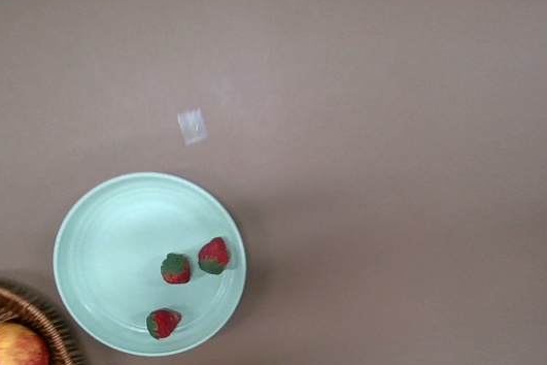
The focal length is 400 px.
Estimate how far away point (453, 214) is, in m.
0.44
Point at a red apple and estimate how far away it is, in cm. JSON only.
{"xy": [3, 361], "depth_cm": 37.8}
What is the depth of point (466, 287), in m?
0.46
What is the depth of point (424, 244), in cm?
44.6
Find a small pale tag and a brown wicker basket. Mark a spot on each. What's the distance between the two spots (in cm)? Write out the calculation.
Small pale tag: pixel (194, 126), depth: about 40.9 cm
Brown wicker basket: pixel (21, 303), depth: about 40.6 cm
Offset across the image: about 25.3 cm
Depth offset = 40.9 - 40.6 = 0.3 cm
Straight-line distance = sqrt(offset across the image^2 + depth offset^2) = sqrt(25.3^2 + 0.3^2) = 25.3 cm
